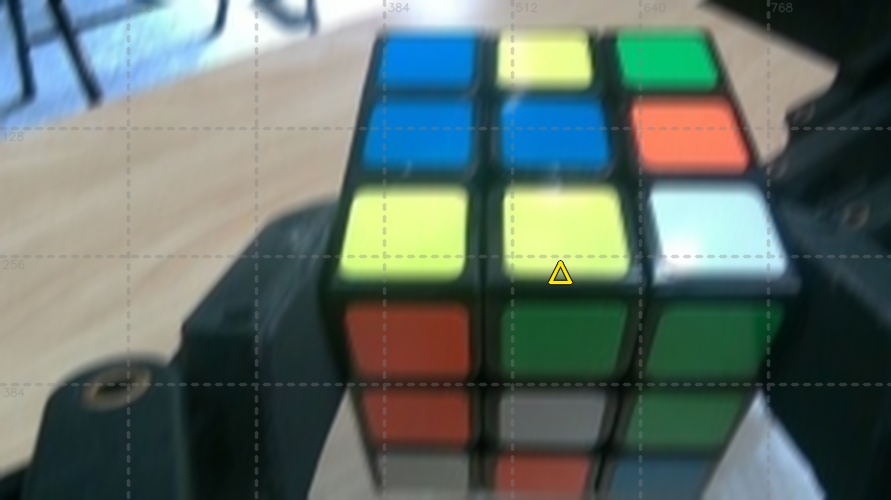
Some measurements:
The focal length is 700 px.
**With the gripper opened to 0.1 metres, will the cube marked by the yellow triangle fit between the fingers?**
yep

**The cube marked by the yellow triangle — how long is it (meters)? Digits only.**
0.070

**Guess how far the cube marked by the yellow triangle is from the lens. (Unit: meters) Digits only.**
0.073

